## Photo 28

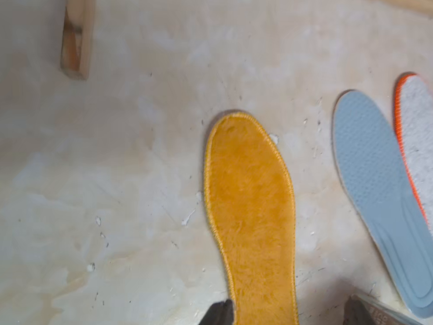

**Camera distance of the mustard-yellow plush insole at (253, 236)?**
Approx. 260 millimeters.

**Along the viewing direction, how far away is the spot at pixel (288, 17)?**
Approx. 286 millimeters.

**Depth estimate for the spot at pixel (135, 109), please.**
Approx. 257 millimeters.

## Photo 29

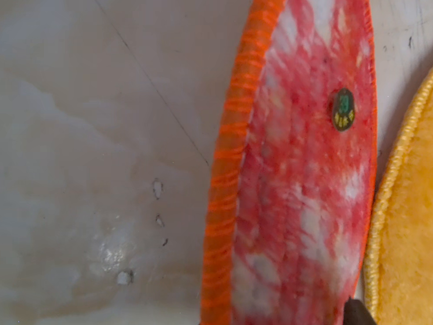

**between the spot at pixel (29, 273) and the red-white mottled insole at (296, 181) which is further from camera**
The spot at pixel (29, 273).

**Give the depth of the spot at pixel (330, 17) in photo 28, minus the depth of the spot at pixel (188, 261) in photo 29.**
184 millimeters.

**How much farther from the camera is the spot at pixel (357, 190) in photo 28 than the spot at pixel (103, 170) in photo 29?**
180 millimeters.

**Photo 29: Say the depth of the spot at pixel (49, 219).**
Approx. 105 millimeters.

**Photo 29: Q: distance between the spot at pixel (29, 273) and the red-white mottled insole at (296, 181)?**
Approx. 87 millimeters.

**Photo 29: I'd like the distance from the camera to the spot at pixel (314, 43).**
Approx. 77 millimeters.

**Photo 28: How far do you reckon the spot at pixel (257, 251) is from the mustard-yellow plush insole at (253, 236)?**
Approx. 12 millimeters.

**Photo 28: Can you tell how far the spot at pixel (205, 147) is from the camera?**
Approx. 264 millimeters.

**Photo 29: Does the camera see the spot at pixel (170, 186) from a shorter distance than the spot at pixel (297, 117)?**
Nope.

